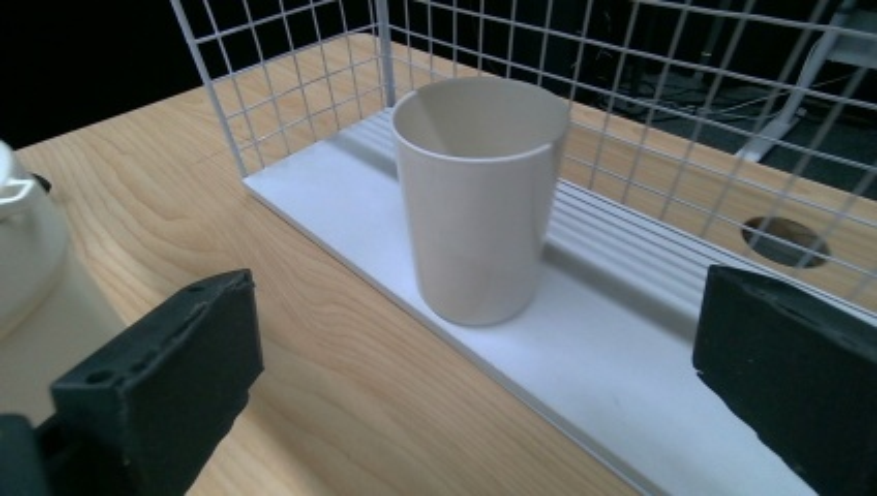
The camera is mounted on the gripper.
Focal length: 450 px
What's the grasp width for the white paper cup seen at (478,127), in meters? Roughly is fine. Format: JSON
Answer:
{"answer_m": 0.06}
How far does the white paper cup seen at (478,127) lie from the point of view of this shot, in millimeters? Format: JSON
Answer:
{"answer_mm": 219}
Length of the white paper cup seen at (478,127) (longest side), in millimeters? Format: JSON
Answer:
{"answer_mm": 116}
